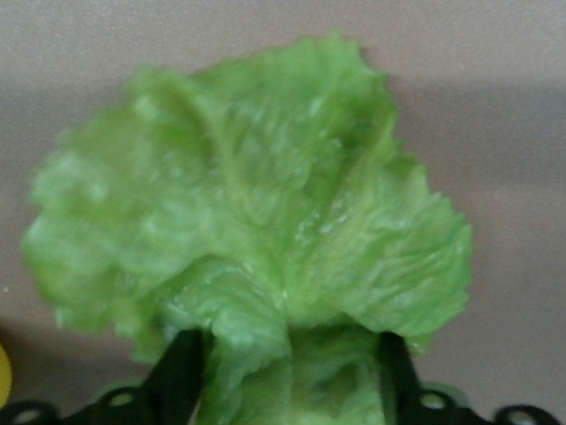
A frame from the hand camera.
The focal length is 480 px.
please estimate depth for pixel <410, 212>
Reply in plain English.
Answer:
Relative to the camera, pixel <410, 212> sits at a depth of 0.124 m.
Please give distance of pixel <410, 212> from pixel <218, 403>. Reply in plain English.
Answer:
As the crow flies, pixel <410, 212> to pixel <218, 403> is 0.076 m.
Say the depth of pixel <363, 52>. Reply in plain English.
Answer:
From where the picture was taken, pixel <363, 52> is about 0.128 m away.
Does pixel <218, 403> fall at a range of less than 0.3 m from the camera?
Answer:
yes
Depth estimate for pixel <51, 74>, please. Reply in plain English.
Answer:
The distance between the lens and pixel <51, 74> is 0.136 m.
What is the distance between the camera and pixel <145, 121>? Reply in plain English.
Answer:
Seen from the camera, pixel <145, 121> lies at a depth of 0.121 m.
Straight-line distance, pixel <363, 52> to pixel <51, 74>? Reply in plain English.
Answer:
Taking depth into account, pixel <363, 52> and pixel <51, 74> are 0.087 m apart.
